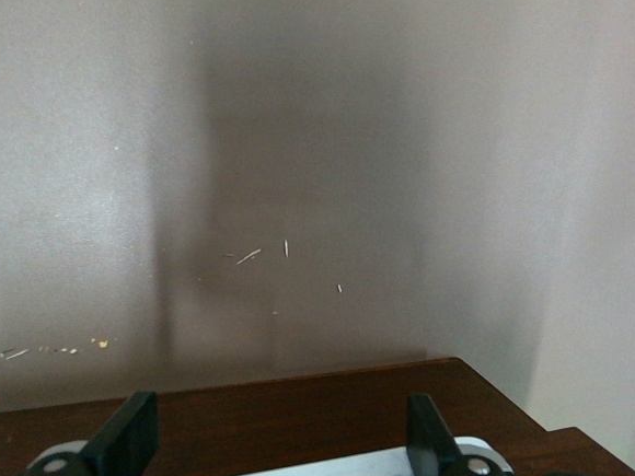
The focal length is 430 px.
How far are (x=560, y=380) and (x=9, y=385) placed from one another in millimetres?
416

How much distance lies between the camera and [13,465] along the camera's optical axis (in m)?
0.195

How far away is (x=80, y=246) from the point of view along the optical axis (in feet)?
0.766

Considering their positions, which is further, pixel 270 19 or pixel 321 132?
pixel 321 132

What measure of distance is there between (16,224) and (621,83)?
404 mm

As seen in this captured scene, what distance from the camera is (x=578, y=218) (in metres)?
0.331

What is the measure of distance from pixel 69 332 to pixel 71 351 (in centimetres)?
1.3

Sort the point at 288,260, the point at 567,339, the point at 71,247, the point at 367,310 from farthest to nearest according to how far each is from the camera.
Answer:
the point at 567,339 → the point at 367,310 → the point at 288,260 → the point at 71,247

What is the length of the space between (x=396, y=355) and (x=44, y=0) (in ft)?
0.985

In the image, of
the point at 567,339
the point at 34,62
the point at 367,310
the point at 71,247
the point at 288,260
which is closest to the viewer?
the point at 34,62

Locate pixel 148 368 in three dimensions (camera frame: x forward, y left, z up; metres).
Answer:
(0.261, 0.106, -0.082)

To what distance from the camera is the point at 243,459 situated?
210 millimetres

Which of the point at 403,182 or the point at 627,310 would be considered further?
the point at 627,310

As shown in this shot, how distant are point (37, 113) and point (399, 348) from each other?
0.884 feet

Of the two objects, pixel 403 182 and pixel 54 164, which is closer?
pixel 54 164

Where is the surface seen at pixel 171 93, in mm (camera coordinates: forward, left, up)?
(229, 79, 78)

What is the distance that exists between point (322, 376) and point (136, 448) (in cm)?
16.9

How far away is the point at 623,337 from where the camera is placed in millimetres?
379

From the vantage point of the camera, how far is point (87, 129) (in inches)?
8.70

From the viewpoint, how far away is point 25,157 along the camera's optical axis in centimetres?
21.6

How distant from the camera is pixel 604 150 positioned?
1.055 feet

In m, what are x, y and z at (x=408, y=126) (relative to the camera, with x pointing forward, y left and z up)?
(0.273, -0.058, 0.071)

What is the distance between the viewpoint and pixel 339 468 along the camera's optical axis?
0.164m
